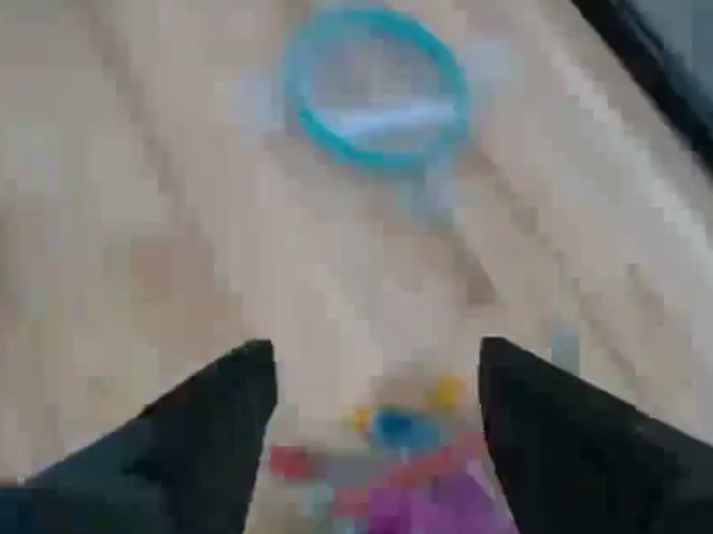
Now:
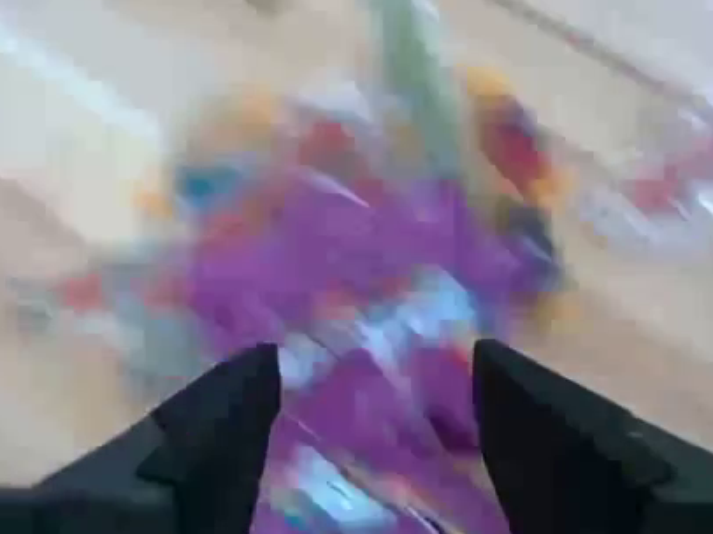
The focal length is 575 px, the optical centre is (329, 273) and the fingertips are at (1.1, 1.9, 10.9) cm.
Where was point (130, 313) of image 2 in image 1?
[321, 500]
